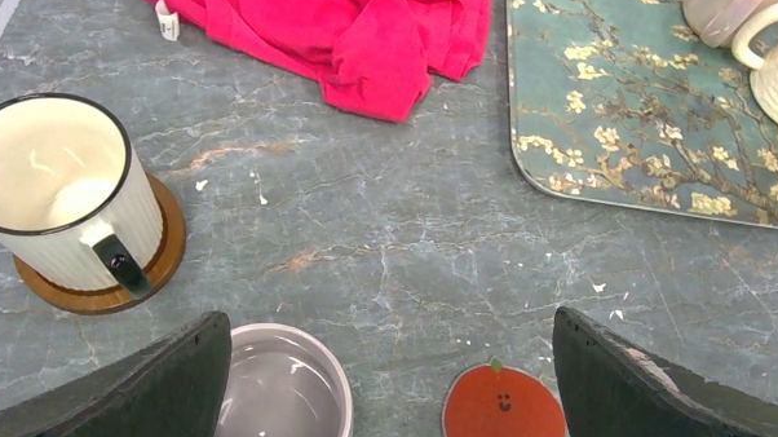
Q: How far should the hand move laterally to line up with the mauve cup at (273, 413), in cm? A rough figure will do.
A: 8 cm to the left or so.
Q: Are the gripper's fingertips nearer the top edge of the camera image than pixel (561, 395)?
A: Yes.
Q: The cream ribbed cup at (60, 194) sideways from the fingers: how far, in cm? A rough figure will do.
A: For the cream ribbed cup at (60, 194): 22 cm to the left.
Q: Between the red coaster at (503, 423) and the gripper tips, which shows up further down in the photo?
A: The red coaster at (503, 423) is further down in the photo.
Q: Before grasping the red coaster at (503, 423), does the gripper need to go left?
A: No
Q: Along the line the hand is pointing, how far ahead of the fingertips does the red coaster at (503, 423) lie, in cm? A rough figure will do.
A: About 7 cm.
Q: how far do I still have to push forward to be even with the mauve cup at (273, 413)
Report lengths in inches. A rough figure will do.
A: That'd be 3 in.
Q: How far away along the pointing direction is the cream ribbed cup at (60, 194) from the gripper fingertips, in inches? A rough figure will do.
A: The cream ribbed cup at (60, 194) is 7 in ahead.
